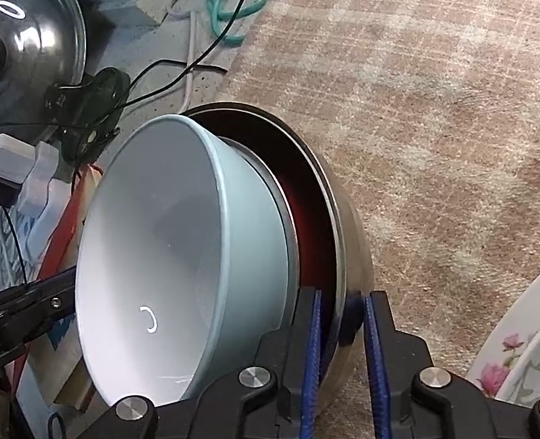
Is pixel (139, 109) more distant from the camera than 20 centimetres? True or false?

true

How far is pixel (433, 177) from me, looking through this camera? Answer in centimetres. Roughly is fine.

18

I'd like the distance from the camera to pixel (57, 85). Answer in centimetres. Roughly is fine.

48

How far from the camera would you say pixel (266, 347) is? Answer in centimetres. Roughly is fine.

10

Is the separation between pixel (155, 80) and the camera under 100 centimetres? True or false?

true

